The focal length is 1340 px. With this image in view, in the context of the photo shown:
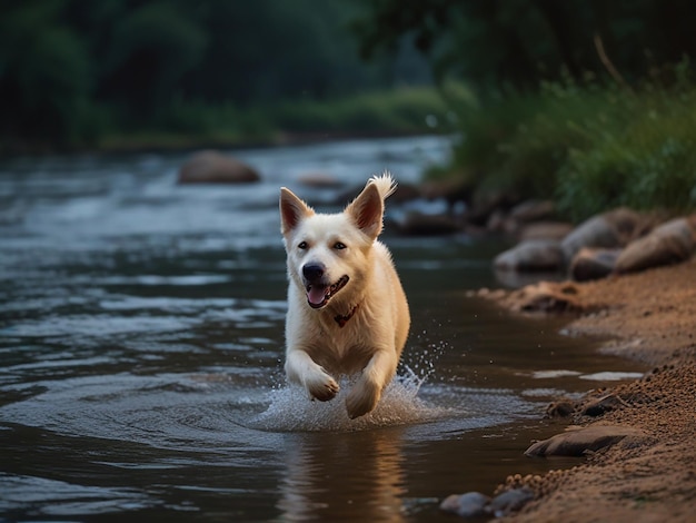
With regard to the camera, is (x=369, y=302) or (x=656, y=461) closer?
(x=656, y=461)

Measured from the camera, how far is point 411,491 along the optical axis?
6348 mm

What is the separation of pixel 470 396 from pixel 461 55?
23361mm

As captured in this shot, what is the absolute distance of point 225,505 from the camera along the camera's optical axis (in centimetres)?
616

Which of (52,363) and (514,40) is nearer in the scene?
(52,363)

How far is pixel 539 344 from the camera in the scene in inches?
426

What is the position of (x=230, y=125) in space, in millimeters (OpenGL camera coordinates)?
(-6878, 7987, -78375)

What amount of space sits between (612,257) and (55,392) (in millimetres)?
7116

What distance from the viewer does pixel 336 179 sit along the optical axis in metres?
36.7

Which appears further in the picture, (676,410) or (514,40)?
(514,40)

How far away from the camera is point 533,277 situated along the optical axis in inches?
610

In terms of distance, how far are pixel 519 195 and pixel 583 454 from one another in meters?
16.4

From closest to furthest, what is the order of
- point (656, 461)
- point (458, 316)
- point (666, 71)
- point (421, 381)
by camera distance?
point (656, 461) < point (421, 381) < point (458, 316) < point (666, 71)

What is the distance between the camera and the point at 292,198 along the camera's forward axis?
26.5 feet

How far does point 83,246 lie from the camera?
21.5m

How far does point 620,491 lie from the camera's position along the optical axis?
5.75 metres

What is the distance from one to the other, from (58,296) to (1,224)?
11455 millimetres

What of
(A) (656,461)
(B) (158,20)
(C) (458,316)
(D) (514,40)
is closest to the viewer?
(A) (656,461)

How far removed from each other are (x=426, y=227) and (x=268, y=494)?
50.5 ft

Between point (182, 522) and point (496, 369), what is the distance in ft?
14.4

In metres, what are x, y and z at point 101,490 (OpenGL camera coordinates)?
(-1.19, -1.11, -6.48)

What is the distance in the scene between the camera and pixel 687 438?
6.62 m

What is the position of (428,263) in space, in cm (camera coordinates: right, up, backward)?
(105, -2, -1744)
